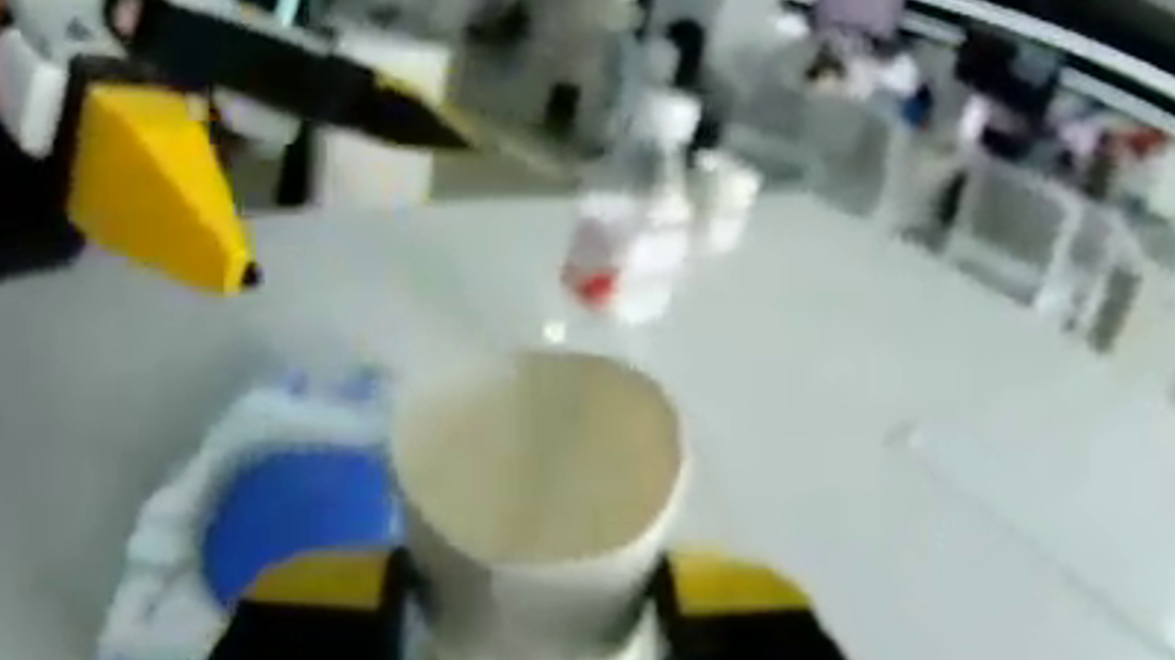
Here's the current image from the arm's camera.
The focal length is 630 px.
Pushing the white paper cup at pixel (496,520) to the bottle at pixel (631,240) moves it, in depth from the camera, farther
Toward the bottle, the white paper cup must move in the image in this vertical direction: up.
